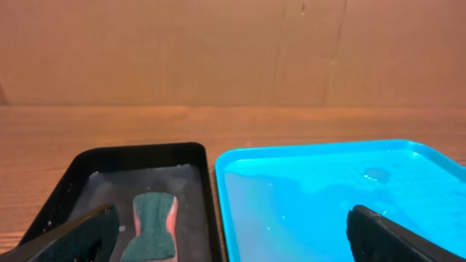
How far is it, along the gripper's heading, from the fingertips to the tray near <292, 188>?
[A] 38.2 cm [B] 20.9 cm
[B] 20.9 cm
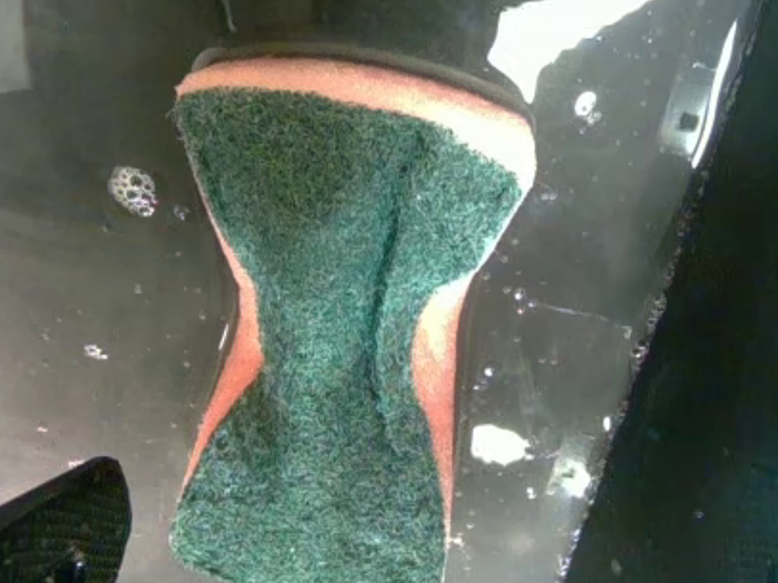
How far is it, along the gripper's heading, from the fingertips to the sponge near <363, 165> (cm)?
1.1 cm
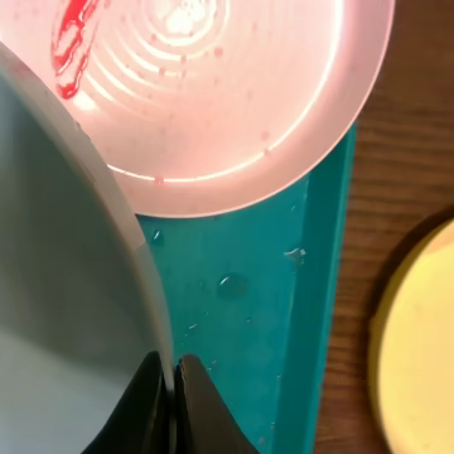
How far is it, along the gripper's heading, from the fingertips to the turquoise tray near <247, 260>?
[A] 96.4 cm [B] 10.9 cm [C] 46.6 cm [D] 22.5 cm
[B] 10.9 cm
